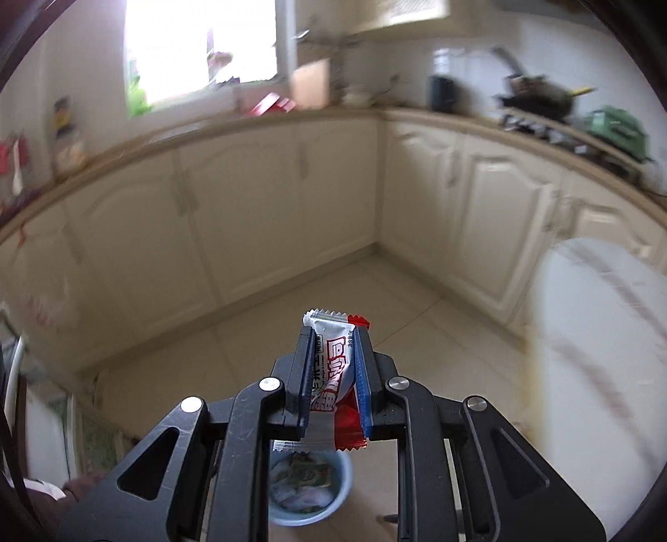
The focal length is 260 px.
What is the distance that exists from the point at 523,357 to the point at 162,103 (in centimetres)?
204.5

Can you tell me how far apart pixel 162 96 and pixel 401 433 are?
1.57 metres

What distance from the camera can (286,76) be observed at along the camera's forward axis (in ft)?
3.98

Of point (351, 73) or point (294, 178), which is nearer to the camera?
point (294, 178)

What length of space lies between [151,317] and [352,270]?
96.1 centimetres

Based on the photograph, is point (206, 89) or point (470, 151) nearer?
point (470, 151)

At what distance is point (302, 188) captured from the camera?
0.98m

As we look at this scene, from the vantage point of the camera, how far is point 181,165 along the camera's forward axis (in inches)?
26.09

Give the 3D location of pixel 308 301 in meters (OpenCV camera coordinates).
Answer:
(-0.098, 0.147, 1.129)

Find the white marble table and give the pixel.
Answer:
(591,333)

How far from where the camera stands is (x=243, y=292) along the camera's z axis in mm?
1055

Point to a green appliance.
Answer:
(616, 124)

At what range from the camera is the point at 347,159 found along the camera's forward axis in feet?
3.35

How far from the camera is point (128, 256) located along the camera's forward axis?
0.68 m

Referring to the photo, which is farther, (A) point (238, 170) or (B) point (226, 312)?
(B) point (226, 312)

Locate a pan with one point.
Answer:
[537, 97]

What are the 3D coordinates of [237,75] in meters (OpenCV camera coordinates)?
(-0.484, -1.005, 0.994)

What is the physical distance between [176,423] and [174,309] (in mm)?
1036

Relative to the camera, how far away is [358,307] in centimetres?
108.8

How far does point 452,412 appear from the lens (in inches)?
2.40
